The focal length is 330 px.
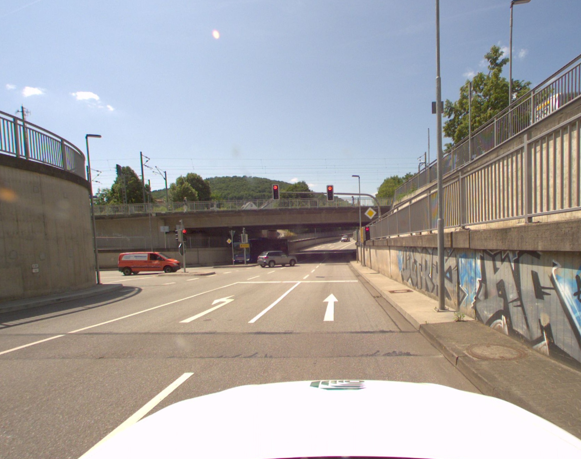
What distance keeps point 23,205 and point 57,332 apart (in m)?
6.99

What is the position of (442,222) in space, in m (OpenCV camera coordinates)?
(3.86, -0.16, 8.03)

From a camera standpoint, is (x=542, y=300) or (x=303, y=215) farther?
(x=303, y=215)

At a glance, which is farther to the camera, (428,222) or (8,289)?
(8,289)

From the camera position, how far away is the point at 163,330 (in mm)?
6924

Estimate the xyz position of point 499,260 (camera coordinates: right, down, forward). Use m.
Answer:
(3.36, 0.48, 4.93)

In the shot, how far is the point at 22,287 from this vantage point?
11.8 meters

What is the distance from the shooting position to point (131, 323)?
7.79 metres

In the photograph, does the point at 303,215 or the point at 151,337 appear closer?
the point at 151,337

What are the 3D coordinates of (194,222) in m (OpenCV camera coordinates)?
(-11.43, -0.74, 43.11)

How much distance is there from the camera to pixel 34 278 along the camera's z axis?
1231cm

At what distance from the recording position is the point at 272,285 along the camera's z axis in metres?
15.7

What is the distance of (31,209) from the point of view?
12.5 metres

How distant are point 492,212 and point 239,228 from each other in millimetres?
49624

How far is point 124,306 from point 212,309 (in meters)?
3.01

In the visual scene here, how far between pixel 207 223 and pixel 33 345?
37552 millimetres

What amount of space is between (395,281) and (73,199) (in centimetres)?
1386

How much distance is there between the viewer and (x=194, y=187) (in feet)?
266

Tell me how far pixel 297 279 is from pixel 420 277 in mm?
10035

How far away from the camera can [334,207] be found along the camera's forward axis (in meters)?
40.9

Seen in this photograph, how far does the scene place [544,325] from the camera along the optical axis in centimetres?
376

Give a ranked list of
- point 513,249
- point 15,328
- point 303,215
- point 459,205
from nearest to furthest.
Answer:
point 513,249 < point 459,205 < point 15,328 < point 303,215

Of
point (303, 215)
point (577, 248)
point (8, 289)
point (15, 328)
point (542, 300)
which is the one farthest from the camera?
point (303, 215)
